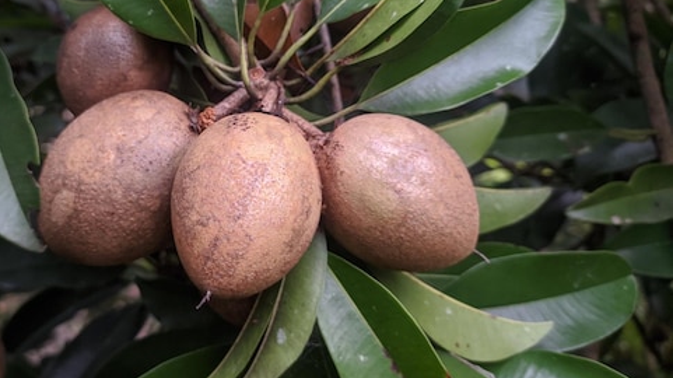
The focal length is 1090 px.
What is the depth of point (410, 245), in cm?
40.6
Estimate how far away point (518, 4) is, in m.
0.475
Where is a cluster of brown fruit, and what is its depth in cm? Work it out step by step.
Pixel: (239, 181)
Edge pixels: (51, 147), (475, 219)
Size in pixels = sqrt((475 - 51)^2 + (219 - 147)^2) = 430 px
Real size: about 16.2 cm
Distance = focal length * real size / size in pixels = 1090 * 16.2 / 430 = 41.1 cm
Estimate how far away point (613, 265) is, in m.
0.476
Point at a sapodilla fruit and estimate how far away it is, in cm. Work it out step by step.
Pixel: (245, 205)
Edge pixels: (220, 297), (267, 115)
Size in pixels = sqrt((267 - 220)^2 + (297 - 115)^2) = 188 px
Real size: about 6.7 cm
Distance = focal length * real size / size in pixels = 1090 * 6.7 / 188 = 38.8 cm
